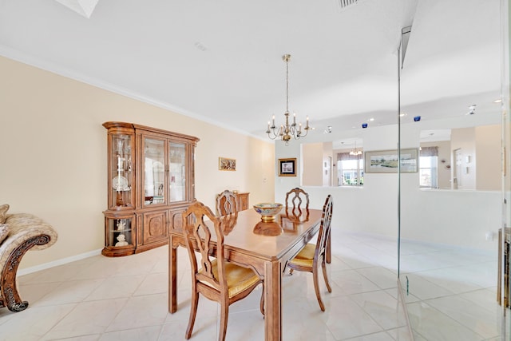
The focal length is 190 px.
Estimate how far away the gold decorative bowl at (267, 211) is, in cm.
208.6
